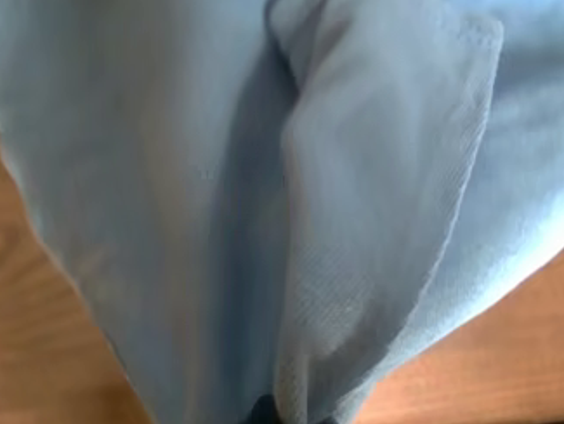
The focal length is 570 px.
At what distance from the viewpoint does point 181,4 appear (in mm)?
187

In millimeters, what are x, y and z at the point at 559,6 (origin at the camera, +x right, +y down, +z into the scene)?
(100, -74, 201)

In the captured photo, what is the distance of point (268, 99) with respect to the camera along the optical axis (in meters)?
0.208

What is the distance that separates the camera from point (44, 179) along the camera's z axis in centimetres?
22.1

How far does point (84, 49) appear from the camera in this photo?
0.649 ft

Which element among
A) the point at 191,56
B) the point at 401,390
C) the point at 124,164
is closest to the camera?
the point at 191,56

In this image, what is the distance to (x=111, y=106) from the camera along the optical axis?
20.7 cm

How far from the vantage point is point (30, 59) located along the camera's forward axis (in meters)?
0.199

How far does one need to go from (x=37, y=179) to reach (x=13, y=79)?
39 millimetres

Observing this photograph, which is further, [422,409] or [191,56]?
[422,409]

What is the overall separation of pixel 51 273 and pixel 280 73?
0.456ft

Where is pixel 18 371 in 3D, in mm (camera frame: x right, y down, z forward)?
(-137, 83, 293)

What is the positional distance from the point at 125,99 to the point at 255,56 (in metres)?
0.049

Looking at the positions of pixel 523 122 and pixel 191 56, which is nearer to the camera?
pixel 191 56

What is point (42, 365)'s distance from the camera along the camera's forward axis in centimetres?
29.1

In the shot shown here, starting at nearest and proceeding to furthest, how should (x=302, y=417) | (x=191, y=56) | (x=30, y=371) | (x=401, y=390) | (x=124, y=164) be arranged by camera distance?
(x=302, y=417) → (x=191, y=56) → (x=124, y=164) → (x=30, y=371) → (x=401, y=390)

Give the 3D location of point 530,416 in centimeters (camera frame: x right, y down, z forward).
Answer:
(15.6, 12.8, 34.6)

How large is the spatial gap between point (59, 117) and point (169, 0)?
6.2 cm

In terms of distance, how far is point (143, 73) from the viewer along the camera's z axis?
199 mm

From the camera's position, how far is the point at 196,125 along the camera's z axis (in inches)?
8.09

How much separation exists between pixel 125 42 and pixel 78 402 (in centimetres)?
20.8

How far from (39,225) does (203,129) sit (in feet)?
0.269
